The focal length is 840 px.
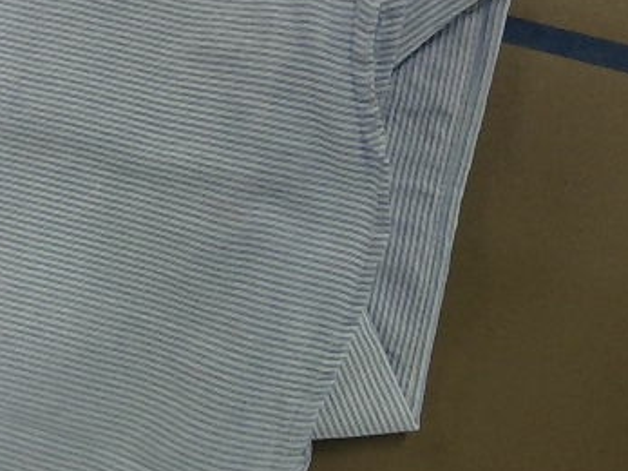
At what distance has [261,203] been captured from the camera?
30.0cm

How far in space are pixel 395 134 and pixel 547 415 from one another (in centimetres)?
11.5

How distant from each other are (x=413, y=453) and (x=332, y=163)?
10.9cm

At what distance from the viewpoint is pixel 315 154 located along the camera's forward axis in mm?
302

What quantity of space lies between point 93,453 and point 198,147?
0.116 meters

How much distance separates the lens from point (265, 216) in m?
0.300

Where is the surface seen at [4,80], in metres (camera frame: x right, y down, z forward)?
(-0.113, -0.057, 0.299)

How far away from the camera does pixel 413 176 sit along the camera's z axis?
30.6 centimetres

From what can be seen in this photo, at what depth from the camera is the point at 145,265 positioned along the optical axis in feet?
0.978

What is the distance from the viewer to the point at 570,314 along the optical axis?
308 mm

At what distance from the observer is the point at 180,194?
29.6 cm

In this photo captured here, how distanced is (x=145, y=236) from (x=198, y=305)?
31 mm

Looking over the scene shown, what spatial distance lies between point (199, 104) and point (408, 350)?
116mm

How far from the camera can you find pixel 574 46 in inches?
12.21

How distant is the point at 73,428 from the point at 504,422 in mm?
155

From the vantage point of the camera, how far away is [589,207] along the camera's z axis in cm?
30.9

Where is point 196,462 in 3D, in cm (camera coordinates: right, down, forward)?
(-4.2, 8.0, 29.5)

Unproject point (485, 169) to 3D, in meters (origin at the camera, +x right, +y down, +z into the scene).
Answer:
(0.063, -0.024, 0.310)
